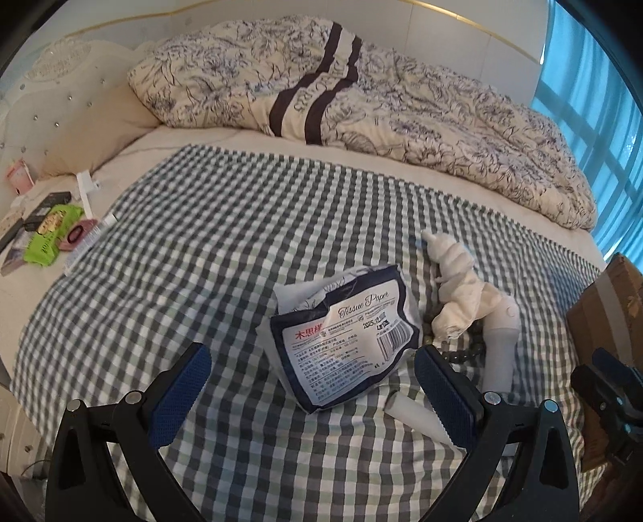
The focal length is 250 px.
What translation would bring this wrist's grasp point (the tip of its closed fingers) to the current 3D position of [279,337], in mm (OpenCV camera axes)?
(-21, 6, 28)

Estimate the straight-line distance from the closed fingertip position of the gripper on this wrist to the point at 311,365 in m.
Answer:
0.04

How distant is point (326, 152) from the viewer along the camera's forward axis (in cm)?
45.8

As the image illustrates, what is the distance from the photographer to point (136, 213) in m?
0.29

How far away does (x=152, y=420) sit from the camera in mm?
55

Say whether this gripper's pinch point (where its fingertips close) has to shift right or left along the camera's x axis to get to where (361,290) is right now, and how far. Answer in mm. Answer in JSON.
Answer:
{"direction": "right", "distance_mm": 37}

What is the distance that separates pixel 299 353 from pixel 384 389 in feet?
0.27

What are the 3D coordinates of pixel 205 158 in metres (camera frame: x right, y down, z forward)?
(-0.196, -0.217, 0.392)

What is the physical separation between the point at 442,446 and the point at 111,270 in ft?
1.30

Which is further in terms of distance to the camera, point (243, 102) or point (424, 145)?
point (243, 102)

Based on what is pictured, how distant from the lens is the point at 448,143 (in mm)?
413

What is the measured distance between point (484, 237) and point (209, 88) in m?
0.76

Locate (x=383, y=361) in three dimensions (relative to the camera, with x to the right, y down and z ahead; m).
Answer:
(0.055, 0.066, 0.177)

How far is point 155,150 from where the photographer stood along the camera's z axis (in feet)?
1.47

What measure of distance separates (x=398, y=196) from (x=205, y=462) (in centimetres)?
41.3

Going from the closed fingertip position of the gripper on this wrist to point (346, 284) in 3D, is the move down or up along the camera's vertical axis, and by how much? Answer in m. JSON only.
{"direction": "up", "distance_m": 0.029}

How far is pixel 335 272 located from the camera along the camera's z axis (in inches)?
10.21

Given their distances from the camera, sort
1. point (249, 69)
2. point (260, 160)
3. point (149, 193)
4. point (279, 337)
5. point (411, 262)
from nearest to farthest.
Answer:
point (279, 337), point (411, 262), point (149, 193), point (260, 160), point (249, 69)

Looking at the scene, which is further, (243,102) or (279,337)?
(243,102)

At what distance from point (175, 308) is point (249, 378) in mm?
102

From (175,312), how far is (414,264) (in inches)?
10.47

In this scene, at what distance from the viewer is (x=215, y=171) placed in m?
0.37

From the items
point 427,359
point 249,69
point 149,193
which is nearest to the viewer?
point 427,359

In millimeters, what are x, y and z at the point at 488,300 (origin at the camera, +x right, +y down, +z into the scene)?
(172, 25, 196)

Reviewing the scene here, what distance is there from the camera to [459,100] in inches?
21.29

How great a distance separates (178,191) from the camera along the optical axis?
328 mm

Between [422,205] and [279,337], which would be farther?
[422,205]
